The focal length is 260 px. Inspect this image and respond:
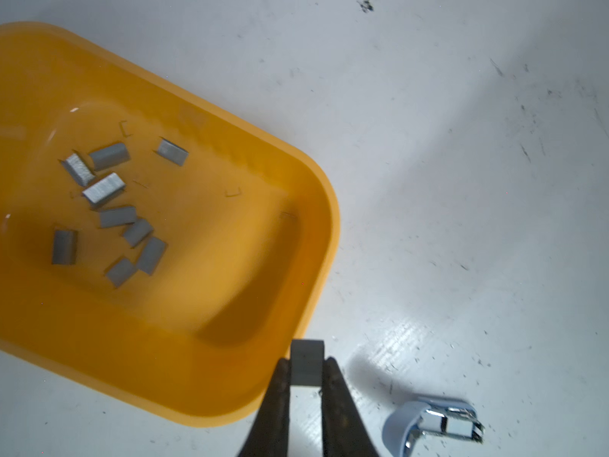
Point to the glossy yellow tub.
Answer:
(321, 222)

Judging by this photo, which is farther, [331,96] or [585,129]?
[585,129]

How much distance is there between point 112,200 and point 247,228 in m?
0.11

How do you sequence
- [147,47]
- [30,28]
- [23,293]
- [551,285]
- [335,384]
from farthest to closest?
[551,285] → [147,47] → [23,293] → [30,28] → [335,384]

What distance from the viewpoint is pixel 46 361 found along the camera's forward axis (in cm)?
14.0

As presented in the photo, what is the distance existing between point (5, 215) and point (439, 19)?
16.06 inches

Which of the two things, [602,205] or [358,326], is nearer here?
[358,326]

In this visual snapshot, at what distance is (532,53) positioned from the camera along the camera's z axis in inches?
10.32

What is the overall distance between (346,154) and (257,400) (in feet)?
0.62

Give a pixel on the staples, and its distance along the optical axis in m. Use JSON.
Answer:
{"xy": [112, 188], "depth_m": 0.201}

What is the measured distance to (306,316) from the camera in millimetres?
157

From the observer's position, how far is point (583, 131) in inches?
10.39

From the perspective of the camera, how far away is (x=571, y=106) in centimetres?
26.4

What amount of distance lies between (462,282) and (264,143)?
0.696 feet

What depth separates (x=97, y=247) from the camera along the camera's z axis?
0.667 feet

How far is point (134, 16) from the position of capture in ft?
0.72

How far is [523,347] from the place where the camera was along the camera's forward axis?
24.3 cm

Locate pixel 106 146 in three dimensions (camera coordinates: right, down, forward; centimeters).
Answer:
(-16.1, -6.2, 20.8)

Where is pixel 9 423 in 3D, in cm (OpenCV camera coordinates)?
(-21.9, 13.5, 19.4)
